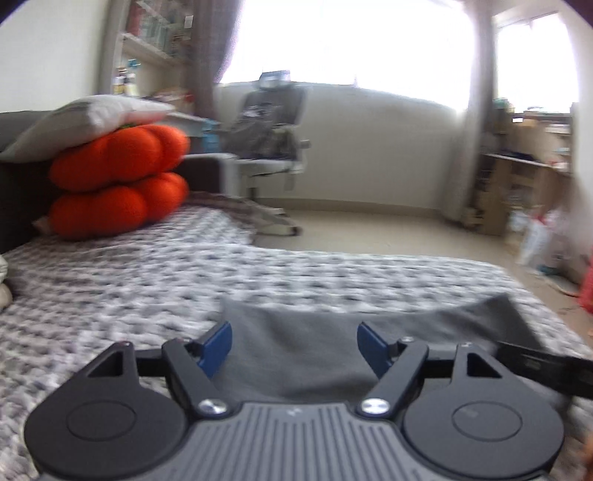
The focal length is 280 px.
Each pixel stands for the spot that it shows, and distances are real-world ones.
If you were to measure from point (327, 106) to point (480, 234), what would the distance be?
5.522 ft

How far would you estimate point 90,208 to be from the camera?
0.455 meters

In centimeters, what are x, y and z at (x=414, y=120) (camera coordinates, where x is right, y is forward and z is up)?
(105.0, 202.1, 121.8)

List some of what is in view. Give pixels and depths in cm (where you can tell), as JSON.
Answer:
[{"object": "grey garment", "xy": [296, 344]}, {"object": "grey-and-white quilted bed cover", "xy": [148, 281], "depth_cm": 30.2}]

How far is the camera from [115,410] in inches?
2.02

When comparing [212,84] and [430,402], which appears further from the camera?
[212,84]

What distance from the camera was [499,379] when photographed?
0.189ft

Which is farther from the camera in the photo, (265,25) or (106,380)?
(265,25)

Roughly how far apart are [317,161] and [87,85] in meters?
1.811

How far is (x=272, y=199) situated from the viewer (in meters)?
2.323

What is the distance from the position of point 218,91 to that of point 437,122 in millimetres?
1879

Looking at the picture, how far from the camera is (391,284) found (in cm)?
32.6

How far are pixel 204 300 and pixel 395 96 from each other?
7.935 ft

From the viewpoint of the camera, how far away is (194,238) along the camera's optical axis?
1.752ft

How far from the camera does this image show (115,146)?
1.491ft

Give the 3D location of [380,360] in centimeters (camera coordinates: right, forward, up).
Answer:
(3.5, 10.3, -4.0)

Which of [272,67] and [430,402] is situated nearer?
[430,402]

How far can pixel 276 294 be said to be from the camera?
29.8cm
